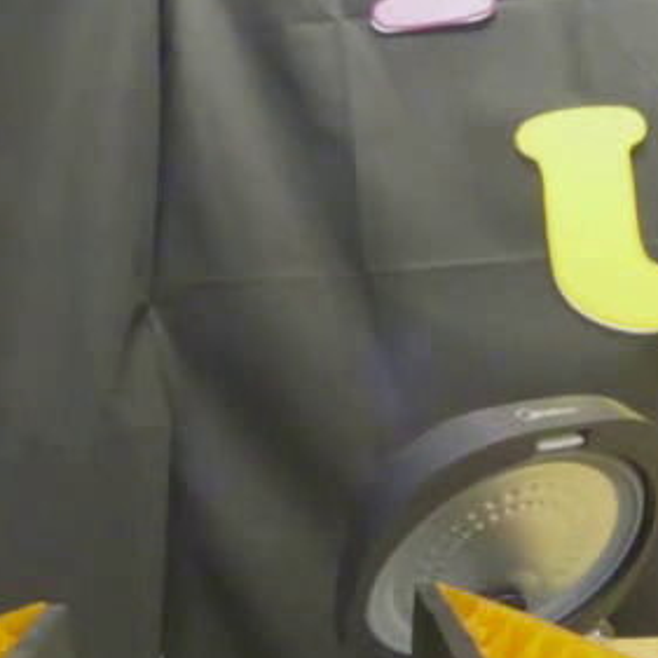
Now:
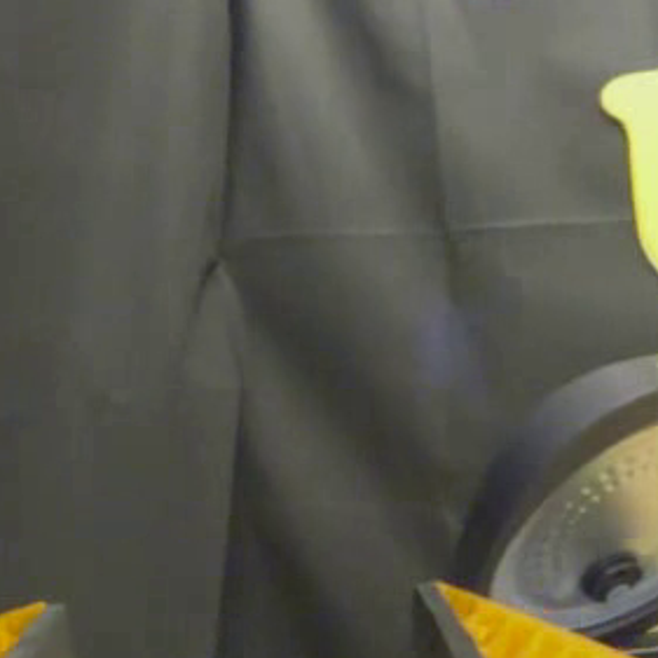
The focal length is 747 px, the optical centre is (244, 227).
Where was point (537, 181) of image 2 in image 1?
[454, 222]
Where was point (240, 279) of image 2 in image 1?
[170, 323]
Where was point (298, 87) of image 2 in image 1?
[224, 134]
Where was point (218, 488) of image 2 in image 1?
[156, 521]
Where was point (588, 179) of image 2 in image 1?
[504, 218]
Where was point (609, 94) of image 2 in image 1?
[524, 135]
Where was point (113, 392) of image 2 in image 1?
[48, 431]
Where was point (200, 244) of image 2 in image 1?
[131, 288]
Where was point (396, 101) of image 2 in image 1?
[317, 147]
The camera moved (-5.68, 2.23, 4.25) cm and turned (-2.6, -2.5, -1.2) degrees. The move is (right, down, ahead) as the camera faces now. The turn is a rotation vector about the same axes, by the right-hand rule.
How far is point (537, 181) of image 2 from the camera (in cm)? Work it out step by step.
Same point in image 1: (454, 222)
Lens distortion: too large to triangulate
Depth: about 89.7 cm
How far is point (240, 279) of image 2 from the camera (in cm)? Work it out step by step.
Same point in image 1: (170, 323)
Lens distortion: too large to triangulate
Depth: about 105.9 cm
